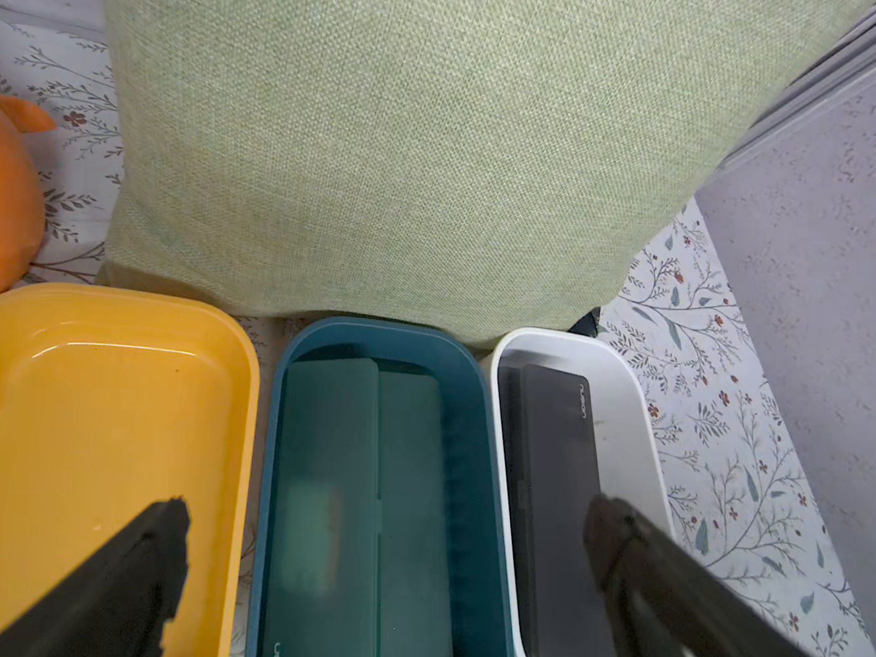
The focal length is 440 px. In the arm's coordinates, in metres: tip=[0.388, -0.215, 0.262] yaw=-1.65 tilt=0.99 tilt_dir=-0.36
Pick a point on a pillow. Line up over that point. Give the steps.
Pillow: pixel (414, 88)
Spot straight below the gripper: (270, 516)
Error right in the picture ≈ 0.020 m
Error up in the picture ≈ 0.161 m
Picture right, in the arm's axes = (cos(yaw), sin(yaw)) = (cos(-1.65), sin(-1.65)) = (-0.079, -0.997)
Picture up, in the arm's axes = (-sin(yaw), cos(yaw)) = (0.997, -0.079)
Move = error right · picture right + error up · picture up = 0.020 · (-0.079, -0.997) + 0.161 · (0.997, -0.079) = (0.159, -0.033) m
Target = tip + move = (0.388, -0.215) + (0.159, -0.033) = (0.547, -0.248) m
Length of the move = √(0.159² + (-0.033)²) = 0.162 m
Already lined up (within 0.02 m)? 0.162 ≥ 0.02, so no
